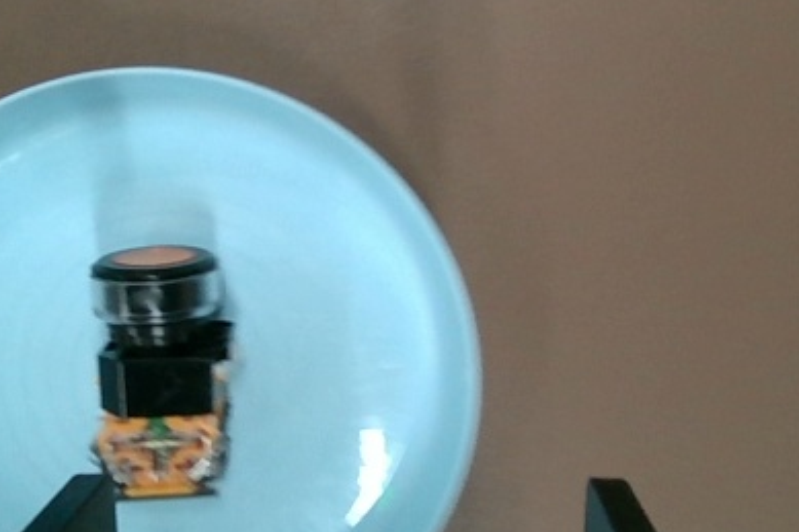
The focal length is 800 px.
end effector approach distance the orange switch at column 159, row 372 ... 5.5 cm
